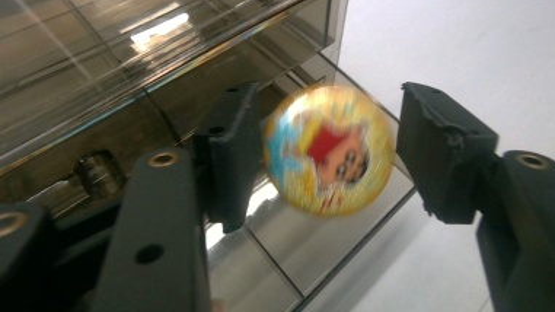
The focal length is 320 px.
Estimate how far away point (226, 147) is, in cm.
7.8
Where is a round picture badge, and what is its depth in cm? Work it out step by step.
Location: (328, 146)
Edges: (329, 86), (329, 215)
Size in pixels = 215 - 86 = 129 px
Real size: about 3.9 cm
Depth = focal length * real size / size in pixels = 320 * 3.9 / 129 = 9.7 cm
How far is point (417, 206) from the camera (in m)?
0.177
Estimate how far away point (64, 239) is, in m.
0.064
